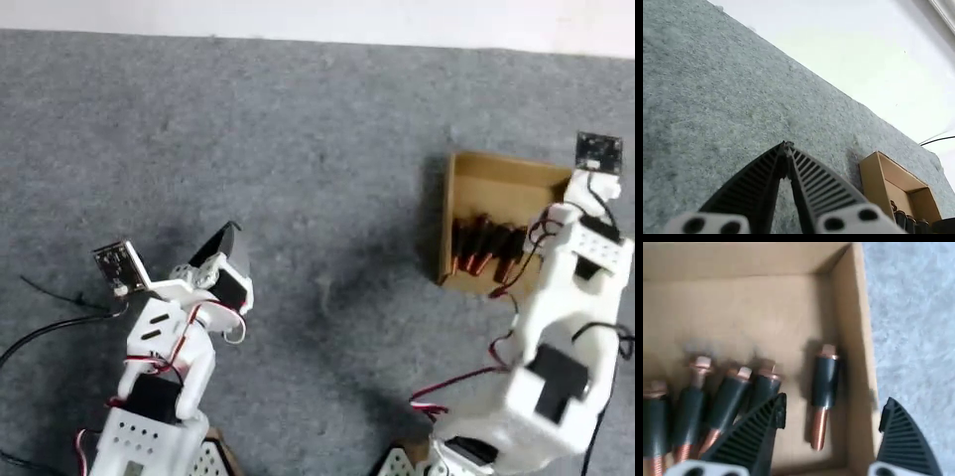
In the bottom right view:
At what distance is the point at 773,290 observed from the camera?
0.17 m

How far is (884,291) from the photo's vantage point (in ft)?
0.61

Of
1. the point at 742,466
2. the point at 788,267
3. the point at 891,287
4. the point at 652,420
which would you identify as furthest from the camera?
the point at 891,287

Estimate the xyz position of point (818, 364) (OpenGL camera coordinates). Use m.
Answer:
(0.010, -0.004, -0.160)

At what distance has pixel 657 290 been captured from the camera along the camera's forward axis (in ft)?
0.52

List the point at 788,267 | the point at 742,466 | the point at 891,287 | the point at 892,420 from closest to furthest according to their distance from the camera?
the point at 742,466 → the point at 892,420 → the point at 788,267 → the point at 891,287

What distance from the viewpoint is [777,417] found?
0.372 ft

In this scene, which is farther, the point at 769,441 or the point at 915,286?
the point at 915,286

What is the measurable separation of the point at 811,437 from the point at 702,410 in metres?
0.08

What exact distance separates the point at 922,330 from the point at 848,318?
7.4 cm

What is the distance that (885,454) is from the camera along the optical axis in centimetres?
8.5

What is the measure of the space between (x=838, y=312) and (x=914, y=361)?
0.08 metres

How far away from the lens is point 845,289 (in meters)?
0.16

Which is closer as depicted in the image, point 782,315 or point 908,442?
point 908,442

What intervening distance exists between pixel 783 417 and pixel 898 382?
10.8cm

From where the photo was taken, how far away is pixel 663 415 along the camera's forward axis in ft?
0.46

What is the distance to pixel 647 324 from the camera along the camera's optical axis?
6.12 inches

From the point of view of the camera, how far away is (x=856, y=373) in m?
0.15

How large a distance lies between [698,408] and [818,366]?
0.281 ft

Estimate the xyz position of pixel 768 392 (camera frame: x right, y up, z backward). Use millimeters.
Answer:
(-25, -22, -149)

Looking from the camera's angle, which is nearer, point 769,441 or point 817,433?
point 769,441

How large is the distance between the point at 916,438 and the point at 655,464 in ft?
0.50

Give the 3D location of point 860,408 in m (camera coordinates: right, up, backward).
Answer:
(0.038, -0.034, -0.151)
